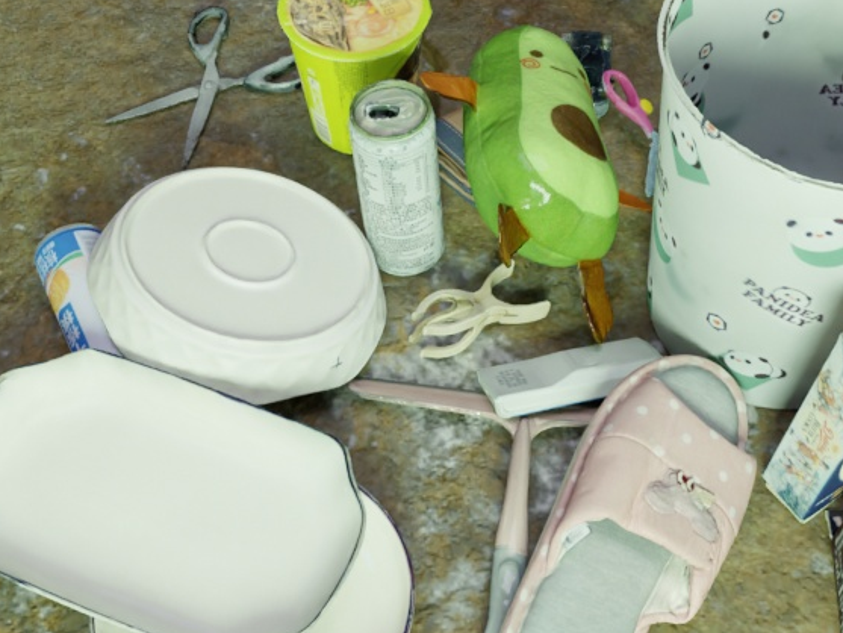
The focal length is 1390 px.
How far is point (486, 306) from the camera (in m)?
0.962
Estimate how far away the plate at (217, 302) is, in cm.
95.2
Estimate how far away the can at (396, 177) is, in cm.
97.1
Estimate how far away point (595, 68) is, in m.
1.105
